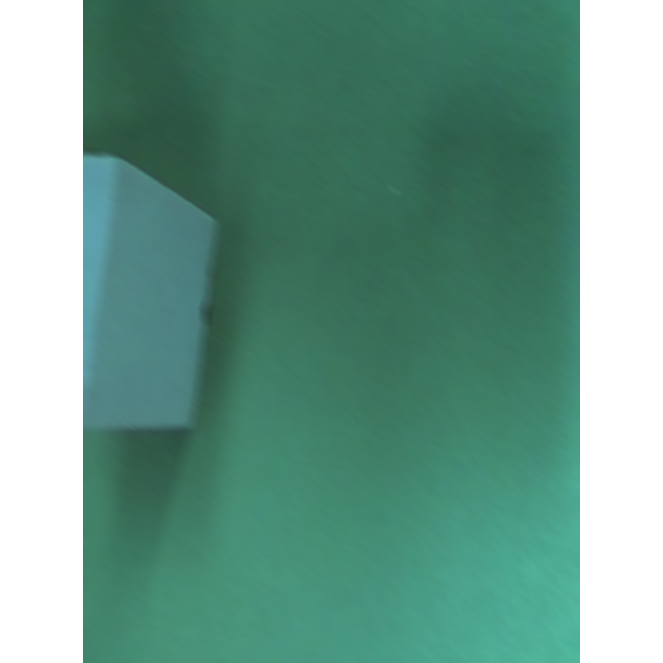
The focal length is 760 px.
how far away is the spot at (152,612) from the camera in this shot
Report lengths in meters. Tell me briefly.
Around 0.225 meters.
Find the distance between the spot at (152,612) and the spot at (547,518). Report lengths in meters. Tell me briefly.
Looks like 0.119 meters.
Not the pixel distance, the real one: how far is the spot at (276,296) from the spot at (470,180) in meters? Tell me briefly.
About 0.063 meters apart.
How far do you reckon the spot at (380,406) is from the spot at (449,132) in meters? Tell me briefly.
Roughly 0.078 meters.
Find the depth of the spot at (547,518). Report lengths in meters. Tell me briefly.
0.201 meters, roughly.
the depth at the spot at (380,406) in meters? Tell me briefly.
Estimated at 0.215 meters.
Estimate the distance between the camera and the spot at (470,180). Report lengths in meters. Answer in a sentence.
The spot at (470,180) sits about 0.216 meters away.
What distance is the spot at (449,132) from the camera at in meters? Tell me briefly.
Roughly 0.219 meters.
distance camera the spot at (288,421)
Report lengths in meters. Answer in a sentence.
I'd say 0.221 meters.
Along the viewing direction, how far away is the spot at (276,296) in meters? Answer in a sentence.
That's 0.227 meters.
